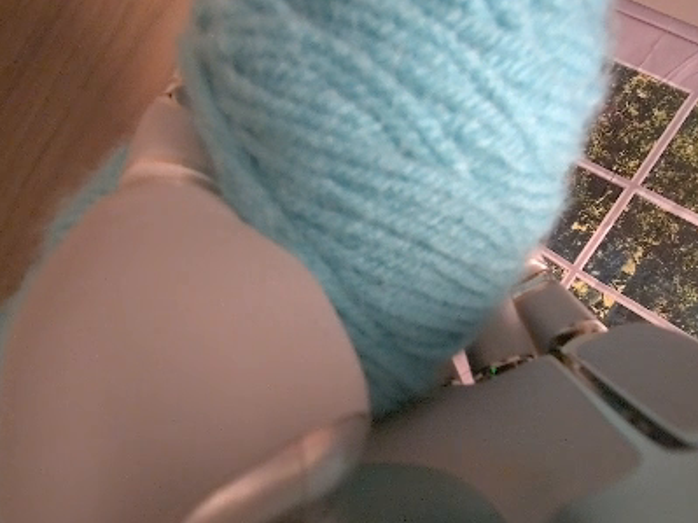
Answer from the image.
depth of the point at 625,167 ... 21 inches.
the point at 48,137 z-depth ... 9 inches.
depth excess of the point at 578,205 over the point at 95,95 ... 12 inches.
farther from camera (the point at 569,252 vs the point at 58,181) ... The point at 569,252.
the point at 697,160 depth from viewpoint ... 20 inches.
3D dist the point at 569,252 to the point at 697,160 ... 7 inches.
